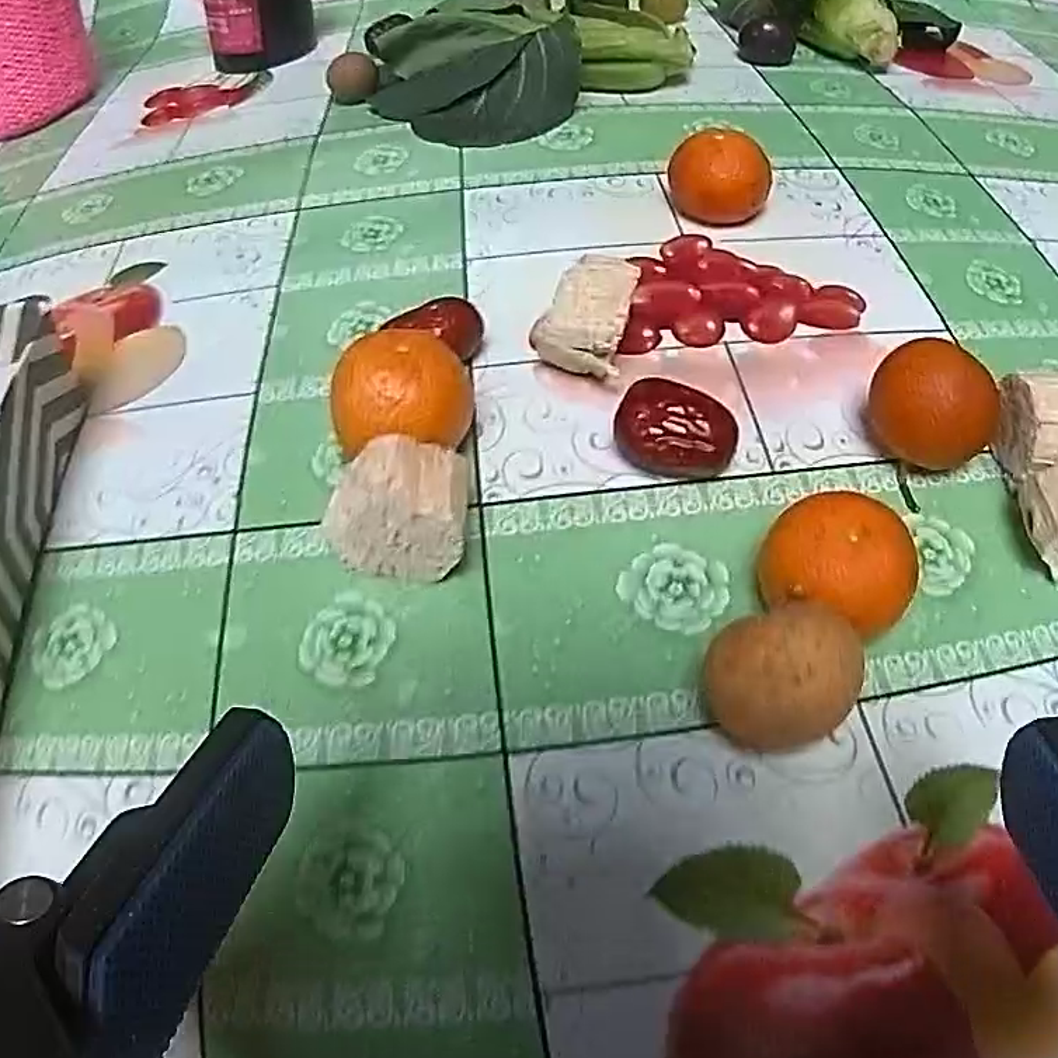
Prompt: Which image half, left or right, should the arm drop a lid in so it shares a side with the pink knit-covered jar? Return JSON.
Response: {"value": "left"}

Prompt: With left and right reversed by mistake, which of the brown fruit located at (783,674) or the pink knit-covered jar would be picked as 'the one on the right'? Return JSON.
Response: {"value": "the pink knit-covered jar"}

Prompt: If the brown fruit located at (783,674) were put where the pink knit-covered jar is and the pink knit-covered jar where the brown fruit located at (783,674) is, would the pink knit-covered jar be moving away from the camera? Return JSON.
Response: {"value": "no"}

